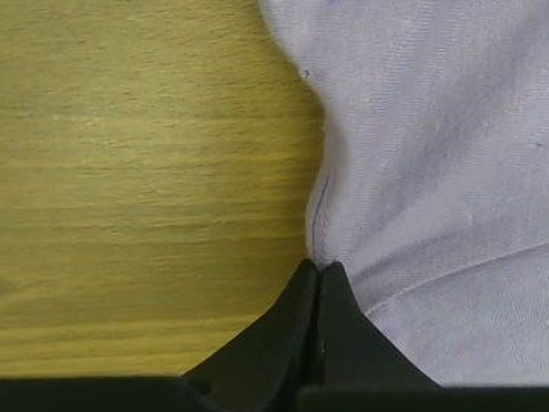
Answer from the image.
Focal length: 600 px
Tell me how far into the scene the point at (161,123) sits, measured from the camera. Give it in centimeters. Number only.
14.1
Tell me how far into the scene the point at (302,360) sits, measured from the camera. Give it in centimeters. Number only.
9.0
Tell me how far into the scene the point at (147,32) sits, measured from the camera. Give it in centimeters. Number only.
13.2
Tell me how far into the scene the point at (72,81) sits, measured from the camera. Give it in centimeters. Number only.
13.8
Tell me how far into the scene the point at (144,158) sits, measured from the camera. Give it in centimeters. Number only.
14.5
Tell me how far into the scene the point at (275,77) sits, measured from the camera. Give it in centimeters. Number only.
13.5
